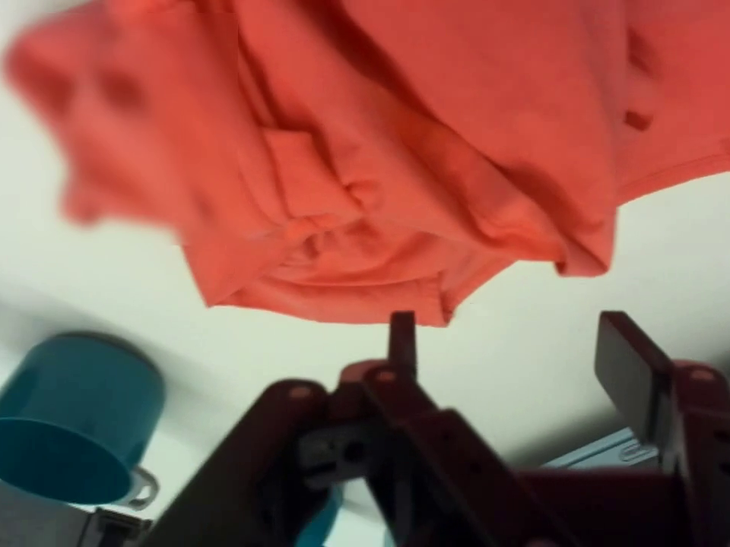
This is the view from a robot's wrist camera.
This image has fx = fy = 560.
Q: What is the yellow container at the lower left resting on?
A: The container is teal, not yellow; it rests on a pale surface.
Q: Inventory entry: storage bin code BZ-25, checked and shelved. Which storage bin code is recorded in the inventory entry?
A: The recorded storage bin code is BZ-25.
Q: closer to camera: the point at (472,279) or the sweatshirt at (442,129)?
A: the sweatshirt at (442,129)
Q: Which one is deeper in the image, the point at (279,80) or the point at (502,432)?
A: the point at (502,432)
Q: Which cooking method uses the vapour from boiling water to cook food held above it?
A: Steaming.
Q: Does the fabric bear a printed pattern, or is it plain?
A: The fabric appears plain, with no visible printed pattern.
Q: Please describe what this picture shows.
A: A crumpled coral-red cloth item lies on a pale surface near a teal container with a handle, with dark gripper jaws in the foreground.
